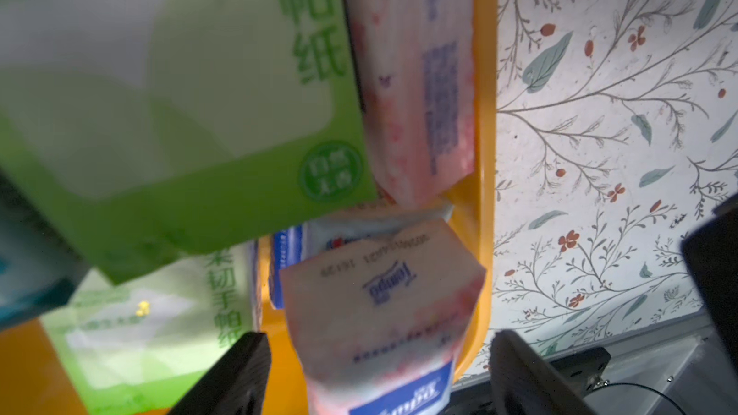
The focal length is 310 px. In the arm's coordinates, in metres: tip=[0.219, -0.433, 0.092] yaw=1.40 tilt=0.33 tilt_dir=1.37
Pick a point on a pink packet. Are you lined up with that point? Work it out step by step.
Pink packet: pixel (382, 301)
Spot straight below the gripper: (374, 347)
Gap right in the image ≈ -0.001 m
Gap up in the image ≈ 0.027 m
Image right, in the arm's axes = (cos(yaw), sin(yaw)) = (cos(1.40), sin(1.40)) = (0.170, 0.985)
Image up, in the arm's axes = (-sin(yaw), cos(yaw)) = (-0.985, 0.170)
Move = gap right × image right + gap up × image up = -0.001 × (0.170, 0.985) + 0.027 × (-0.985, 0.170) = (-0.027, 0.004) m
New position = tip + move = (0.219, -0.433) + (-0.027, 0.004) = (0.192, -0.429) m
Distance to move = √((-0.027)² + 0.004²) = 0.027 m
Lined up (within 0.02 m)? 0.027 ≥ 0.02, so no
